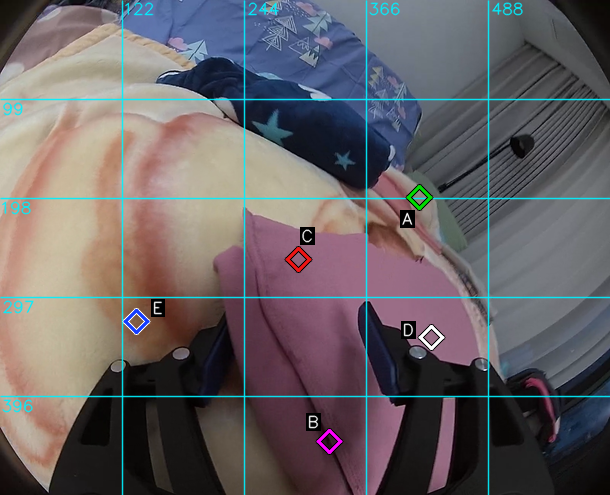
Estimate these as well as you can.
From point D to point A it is sixty-seven centimetres.
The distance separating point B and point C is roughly ten centimetres.
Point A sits seventy-five centimetres from the camera.
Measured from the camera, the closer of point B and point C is point B.
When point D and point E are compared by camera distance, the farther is point D.
